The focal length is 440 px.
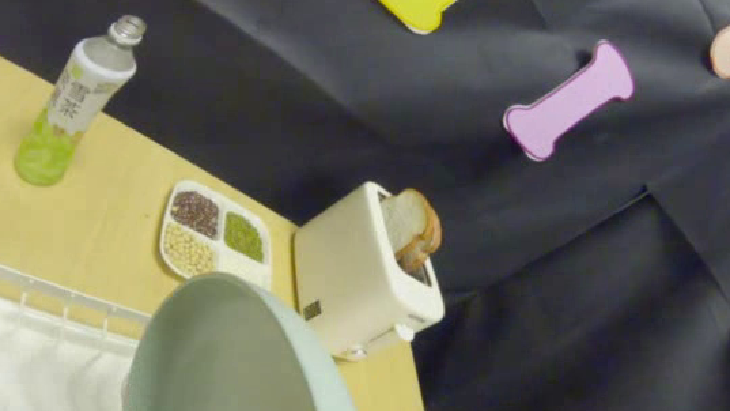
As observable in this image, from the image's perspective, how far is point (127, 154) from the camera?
531mm

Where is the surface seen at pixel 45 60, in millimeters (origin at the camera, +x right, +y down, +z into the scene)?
(-460, -273, 481)

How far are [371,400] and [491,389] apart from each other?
46.0 cm

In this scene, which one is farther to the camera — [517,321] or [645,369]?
[517,321]

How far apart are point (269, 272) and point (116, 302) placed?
0.235 meters

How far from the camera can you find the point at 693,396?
594 millimetres

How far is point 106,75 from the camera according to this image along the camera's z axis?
0.303 meters

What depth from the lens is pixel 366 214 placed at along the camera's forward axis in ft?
1.838

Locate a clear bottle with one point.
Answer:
[74,106]

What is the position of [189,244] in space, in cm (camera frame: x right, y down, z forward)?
(-20.9, 4.7, 49.3)

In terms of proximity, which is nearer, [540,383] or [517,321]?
[540,383]

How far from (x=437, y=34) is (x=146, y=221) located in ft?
1.671

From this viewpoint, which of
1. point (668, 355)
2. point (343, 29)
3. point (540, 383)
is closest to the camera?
point (343, 29)

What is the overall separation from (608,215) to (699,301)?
357 mm

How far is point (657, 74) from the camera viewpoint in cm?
71.5

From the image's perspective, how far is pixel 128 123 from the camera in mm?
614

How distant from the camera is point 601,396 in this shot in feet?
2.393

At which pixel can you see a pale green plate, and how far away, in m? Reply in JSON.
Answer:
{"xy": [224, 408], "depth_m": 0.184}

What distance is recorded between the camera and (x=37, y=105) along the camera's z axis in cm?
43.1

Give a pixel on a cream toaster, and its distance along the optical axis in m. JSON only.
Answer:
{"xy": [359, 285], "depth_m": 0.507}
